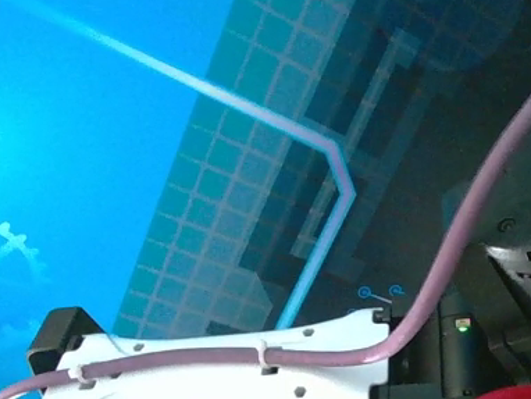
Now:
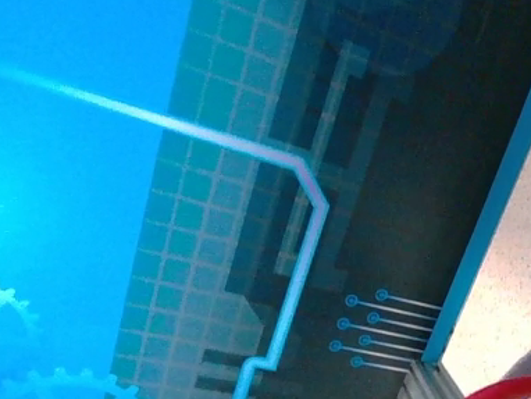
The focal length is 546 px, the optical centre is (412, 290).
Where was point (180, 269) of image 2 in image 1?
[196, 237]
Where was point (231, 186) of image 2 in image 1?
[260, 162]
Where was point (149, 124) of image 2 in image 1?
[185, 87]
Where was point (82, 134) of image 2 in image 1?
[115, 87]
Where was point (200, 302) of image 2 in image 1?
[212, 273]
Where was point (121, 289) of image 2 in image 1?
[134, 250]
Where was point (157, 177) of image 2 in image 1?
[186, 141]
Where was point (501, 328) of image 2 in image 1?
hidden
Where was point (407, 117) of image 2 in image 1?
[449, 115]
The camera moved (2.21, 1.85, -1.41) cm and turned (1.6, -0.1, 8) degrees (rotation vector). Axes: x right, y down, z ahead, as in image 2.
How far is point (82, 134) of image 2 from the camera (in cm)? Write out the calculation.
In image 1: (115, 87)
Lens distortion: small
With the camera's turn undone = (115, 87) rotated by (-1.6, 0.1, -8) degrees = (95, 147)
Disparity in x = 95 - 82 = 13 px
Pixels from centre = 95 - 412 = -317 px
Depth = (focal length * move right - pixels from centre * move ahead) / disparity = (546 * 2.21 - (-317) * (-1.41)) / 13 = (1206.66 - 446.97) / 13 = 759.69 / 13 = 58.4 cm
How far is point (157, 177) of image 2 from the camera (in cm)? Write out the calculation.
In image 1: (186, 141)
Lens distortion: small
With the camera's turn undone = (186, 141) rotated by (-1.6, 0.1, -8) degrees = (171, 190)
Disparity in x = 171 - 157 = 14 px
Pixels from centre = 171 - 412 = -241 px
Depth = (focal length * move right - pixels from centre * move ahead) / disparity = (546 * 2.21 - (-241) * (-1.41)) / 14 = (1206.66 - 339.81) / 14 = 866.85 / 14 = 61.9 cm
